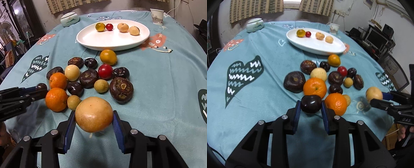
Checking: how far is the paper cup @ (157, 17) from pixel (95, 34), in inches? 12.5
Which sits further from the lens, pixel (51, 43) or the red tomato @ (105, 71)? pixel (51, 43)
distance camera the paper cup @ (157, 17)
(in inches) 13.2
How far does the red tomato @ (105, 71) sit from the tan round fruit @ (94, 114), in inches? 4.5
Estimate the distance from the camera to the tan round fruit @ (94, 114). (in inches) 3.8
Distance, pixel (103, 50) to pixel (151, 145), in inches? 8.4
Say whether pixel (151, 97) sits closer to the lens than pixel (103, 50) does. Yes.
